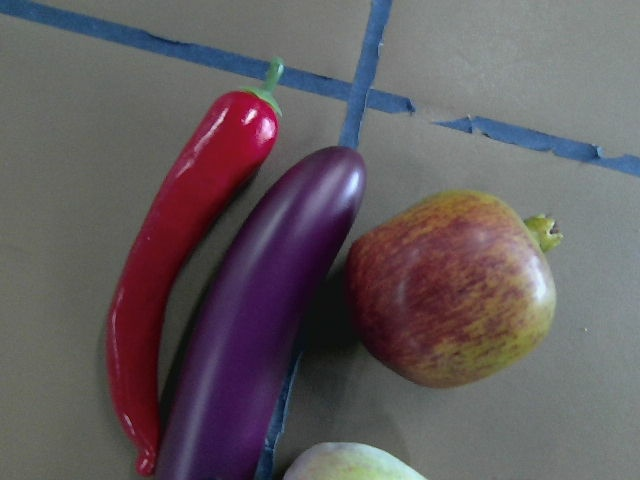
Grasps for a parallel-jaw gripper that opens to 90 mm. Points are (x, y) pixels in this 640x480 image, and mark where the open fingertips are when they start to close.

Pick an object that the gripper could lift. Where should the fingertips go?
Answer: [[432, 172], [439, 407]]

